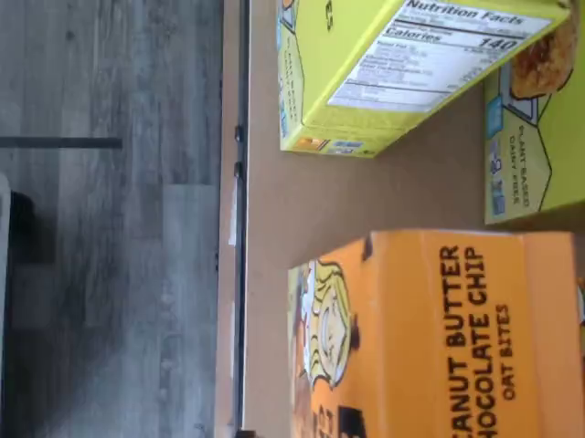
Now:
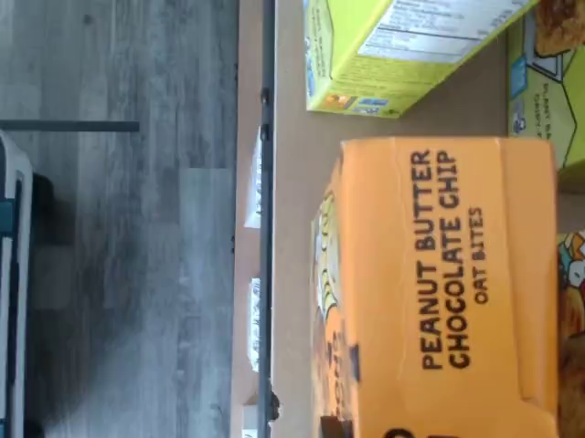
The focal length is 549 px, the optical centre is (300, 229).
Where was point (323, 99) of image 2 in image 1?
[296, 140]
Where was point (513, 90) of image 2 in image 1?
[489, 130]
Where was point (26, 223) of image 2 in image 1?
[4, 244]
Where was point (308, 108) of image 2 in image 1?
[282, 148]
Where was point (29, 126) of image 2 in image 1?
[10, 142]
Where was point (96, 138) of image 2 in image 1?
[78, 154]
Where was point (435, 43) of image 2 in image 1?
[405, 95]
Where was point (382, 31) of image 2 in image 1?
[350, 85]
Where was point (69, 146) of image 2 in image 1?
[50, 163]
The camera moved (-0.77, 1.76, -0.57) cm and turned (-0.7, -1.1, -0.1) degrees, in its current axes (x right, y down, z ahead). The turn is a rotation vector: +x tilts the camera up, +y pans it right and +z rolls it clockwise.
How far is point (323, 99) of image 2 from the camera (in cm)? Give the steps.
Match in image 1: (296, 140)
Lens distortion: small
Without the rotation = (296, 140) rotated by (0.7, 1.1, 0.1) degrees = (307, 133)
Shift in y = 133 - 99 = 34 px
Pixels from centre = 133 - 229 = -96 px
Depth = (focal length · move down - pixels from centre · move ahead) / shift = (549 · 1.76 - (-96) · (-0.57)) / 34 = (966.24 - 54.72) / 34 = 911.52 / 34 = 26.8 cm
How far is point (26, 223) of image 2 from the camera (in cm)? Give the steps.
Match in image 1: (4, 244)
Lens distortion: small
Without the rotation = (4, 244) rotated by (0.7, 1.1, 0.1) degrees = (18, 237)
Shift in y = 237 - 223 = 14 px
Pixels from centre = 237 - 229 = 8 px
Depth = (focal length · move down - pixels from centre · move ahead) / shift = (549 · 1.76 - 8 · (-0.57)) / 14 = (966.24 - (-4.56)) / 14 = 970.8 / 14 = 69.3 cm
